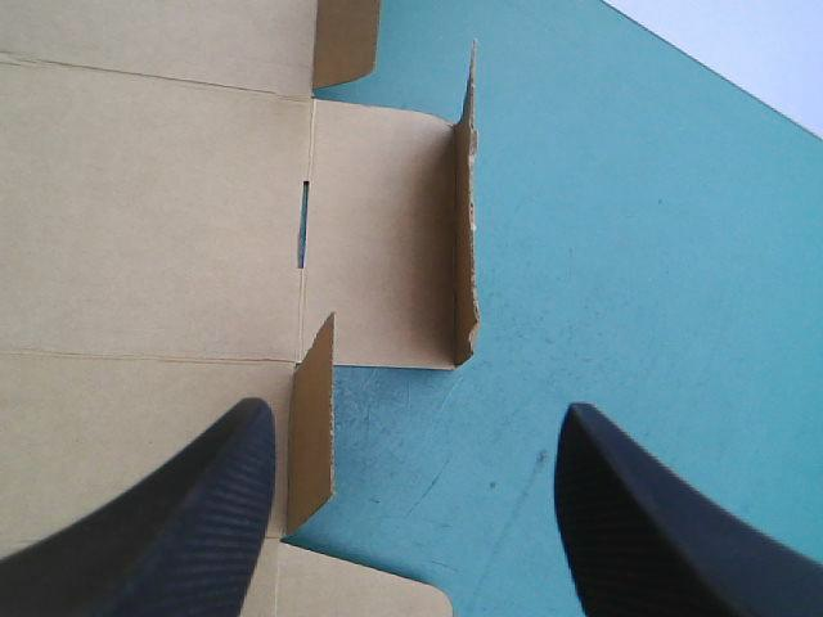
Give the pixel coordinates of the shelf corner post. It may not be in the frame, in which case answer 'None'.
None
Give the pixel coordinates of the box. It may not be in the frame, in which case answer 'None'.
(154,217)
